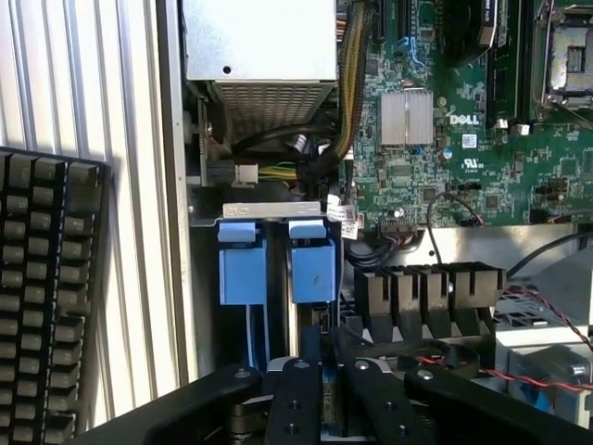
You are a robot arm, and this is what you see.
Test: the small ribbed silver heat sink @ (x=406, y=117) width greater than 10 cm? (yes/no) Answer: no
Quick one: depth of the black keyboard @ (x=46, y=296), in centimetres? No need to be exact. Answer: Looks like 28 cm.
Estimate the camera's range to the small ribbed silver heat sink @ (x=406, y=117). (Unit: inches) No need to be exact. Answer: Roughly 12 in from the viewpoint.
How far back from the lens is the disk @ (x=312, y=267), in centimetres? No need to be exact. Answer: 17 cm from the camera.
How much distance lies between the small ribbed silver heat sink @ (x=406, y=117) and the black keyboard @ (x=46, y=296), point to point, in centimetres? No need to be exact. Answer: roughly 32 cm
